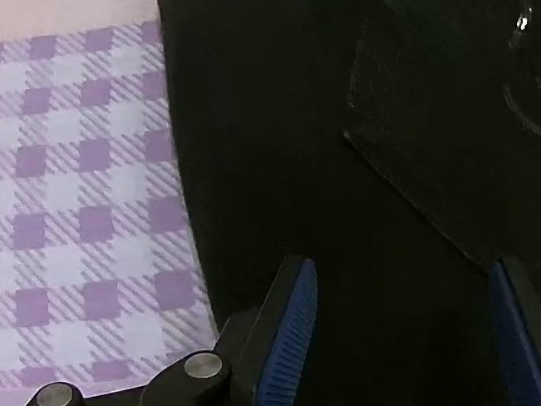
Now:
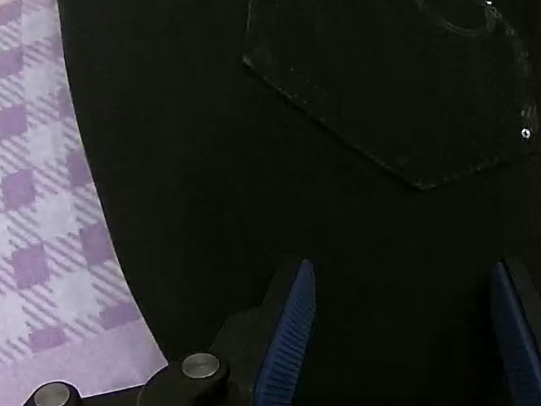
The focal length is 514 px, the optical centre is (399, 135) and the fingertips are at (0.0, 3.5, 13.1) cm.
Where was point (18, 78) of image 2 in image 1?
[104, 111]
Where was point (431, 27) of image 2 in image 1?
[514, 123]
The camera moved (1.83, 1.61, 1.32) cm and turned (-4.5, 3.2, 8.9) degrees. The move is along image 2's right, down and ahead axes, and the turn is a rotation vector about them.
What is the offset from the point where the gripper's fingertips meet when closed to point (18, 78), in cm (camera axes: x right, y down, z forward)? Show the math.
In image 1: (104, 111)
Lens distortion: too large to triangulate
Depth: about 14.5 cm
Right of the camera: about -13.6 cm
Down from the camera: about -2.0 cm
From the fingertips = (right, down, depth) - fingertips = (-13.6, -2.0, 14.5) - (0.0, 3.5, 13.1) = (-13.6, -5.5, 1.4) cm
Would closing now pinch that exact spot? no
